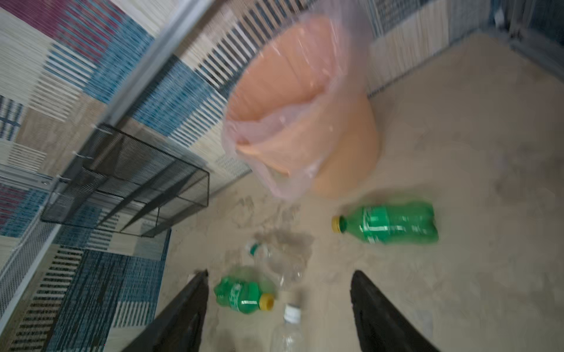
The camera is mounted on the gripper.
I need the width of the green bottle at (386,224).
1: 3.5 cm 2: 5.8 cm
2
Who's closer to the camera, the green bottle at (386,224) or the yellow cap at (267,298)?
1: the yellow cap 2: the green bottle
2
